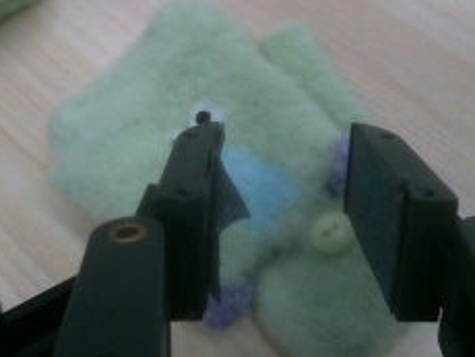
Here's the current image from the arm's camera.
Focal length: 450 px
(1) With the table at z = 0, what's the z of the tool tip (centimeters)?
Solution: To bring its tips level with the table, the hand must descend 2.9 centimetres.
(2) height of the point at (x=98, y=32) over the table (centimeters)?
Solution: Relative to the table, the height of the point at (x=98, y=32) is 0.0 centimetres.
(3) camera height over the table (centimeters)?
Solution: The camera is 13.5 centimetres above the table.
